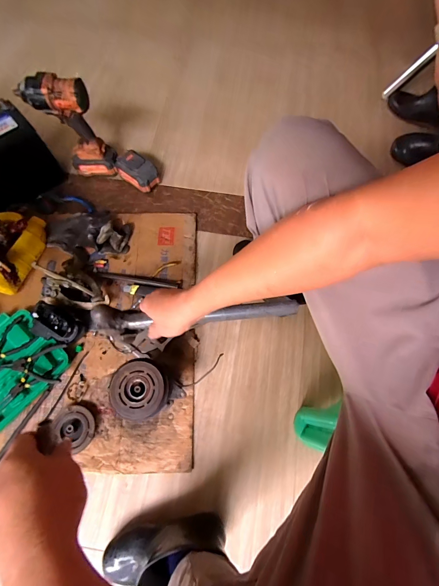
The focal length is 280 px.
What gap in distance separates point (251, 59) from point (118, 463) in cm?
173.7

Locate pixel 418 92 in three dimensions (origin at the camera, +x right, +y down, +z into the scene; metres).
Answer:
(0.752, -0.757, 1.046)

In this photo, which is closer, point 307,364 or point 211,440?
point 211,440

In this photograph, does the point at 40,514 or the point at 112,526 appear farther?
the point at 112,526

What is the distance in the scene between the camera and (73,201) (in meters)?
0.89

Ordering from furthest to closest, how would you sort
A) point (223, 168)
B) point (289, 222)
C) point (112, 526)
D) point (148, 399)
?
point (223, 168) → point (112, 526) → point (148, 399) → point (289, 222)

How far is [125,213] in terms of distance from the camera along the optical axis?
2.862 feet

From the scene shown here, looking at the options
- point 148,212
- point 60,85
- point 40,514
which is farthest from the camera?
point 148,212

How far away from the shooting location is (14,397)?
0.67 metres

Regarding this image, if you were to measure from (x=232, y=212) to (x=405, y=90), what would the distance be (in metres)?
0.87

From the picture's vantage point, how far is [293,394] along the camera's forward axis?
0.71 meters

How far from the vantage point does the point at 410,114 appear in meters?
1.03

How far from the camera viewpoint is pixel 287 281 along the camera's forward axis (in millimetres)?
318

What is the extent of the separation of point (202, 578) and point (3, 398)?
24.26 inches

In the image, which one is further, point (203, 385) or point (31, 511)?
point (203, 385)

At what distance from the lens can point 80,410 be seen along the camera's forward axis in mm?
660

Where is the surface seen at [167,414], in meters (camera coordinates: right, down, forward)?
(-0.128, 0.296, 0.676)

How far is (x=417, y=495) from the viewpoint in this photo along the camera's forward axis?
0.29 meters

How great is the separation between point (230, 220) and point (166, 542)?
30.68 inches

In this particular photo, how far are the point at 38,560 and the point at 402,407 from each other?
1.171 ft

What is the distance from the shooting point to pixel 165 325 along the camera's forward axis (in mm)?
393

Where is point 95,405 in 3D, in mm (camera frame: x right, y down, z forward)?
(-305, 276, 681)

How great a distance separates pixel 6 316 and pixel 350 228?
2.742 ft
